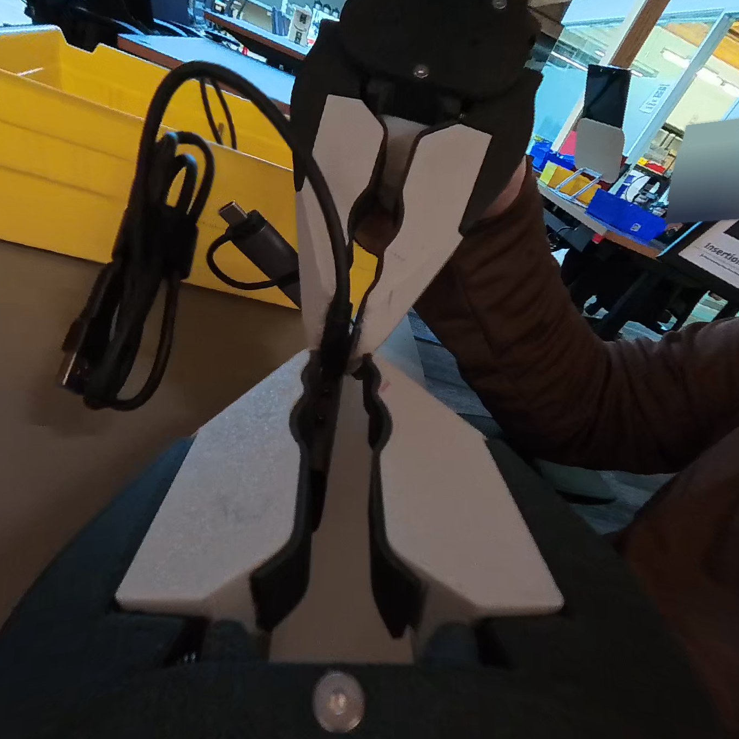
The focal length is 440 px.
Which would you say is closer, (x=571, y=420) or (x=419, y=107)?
(x=419, y=107)

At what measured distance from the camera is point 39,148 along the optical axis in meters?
0.250

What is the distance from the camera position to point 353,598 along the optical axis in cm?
18.1

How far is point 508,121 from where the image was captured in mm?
173

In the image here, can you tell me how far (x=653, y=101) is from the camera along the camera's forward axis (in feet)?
16.319

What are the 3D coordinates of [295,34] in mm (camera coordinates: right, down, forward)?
(-856, -3728, 5125)

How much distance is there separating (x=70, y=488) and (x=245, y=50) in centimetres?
363.4

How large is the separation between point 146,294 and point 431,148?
0.380ft

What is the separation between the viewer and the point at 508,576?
0.067 meters

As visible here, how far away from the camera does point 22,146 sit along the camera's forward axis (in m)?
0.248

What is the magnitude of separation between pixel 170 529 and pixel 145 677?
26 millimetres

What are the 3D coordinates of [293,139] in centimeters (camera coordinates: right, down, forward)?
(-2.5, -7.3, 14.4)

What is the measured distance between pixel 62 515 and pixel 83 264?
205 mm

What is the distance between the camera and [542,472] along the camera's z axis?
0.429m

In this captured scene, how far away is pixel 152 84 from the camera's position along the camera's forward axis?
0.405 m

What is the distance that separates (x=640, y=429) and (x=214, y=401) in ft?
1.140

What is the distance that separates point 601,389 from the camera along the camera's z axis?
38.2 cm

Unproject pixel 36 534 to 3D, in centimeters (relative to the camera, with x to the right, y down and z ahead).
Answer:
(-12.4, 6.2, 15.2)

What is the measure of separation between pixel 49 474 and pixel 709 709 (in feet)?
0.692
